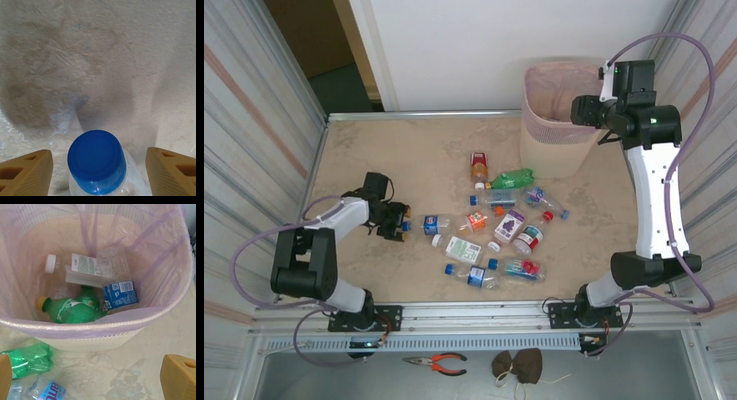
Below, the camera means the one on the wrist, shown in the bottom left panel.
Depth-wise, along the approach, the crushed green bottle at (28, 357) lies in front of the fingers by 24.5 centimeters.
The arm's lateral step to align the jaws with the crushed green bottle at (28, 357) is 11.8 centimeters left.
